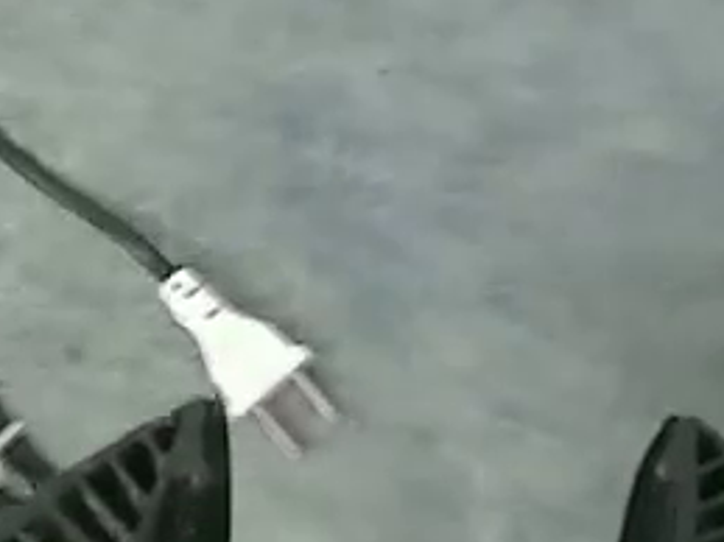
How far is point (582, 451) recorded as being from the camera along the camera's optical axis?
11.44 inches

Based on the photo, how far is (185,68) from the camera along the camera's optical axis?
1.125 ft

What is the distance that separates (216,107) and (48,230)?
0.181 feet

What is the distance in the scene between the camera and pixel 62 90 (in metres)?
0.346

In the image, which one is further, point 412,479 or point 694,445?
point 412,479

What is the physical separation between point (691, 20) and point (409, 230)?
0.297 ft

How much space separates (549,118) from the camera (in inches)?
12.69

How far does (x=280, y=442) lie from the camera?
0.300 m

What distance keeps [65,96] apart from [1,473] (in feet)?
0.348

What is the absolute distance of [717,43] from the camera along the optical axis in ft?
1.063

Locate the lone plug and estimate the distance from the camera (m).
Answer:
(244,364), 0.303 m

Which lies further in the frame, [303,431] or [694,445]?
[303,431]

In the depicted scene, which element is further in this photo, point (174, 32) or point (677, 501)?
point (174, 32)

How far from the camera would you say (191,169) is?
331 millimetres

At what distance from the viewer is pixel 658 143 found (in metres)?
0.316

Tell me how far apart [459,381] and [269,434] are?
47 millimetres

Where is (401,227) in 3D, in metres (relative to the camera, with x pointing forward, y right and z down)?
(0.317, 0.010, -0.011)

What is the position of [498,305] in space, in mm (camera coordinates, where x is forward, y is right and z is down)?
(306, 33, 8)
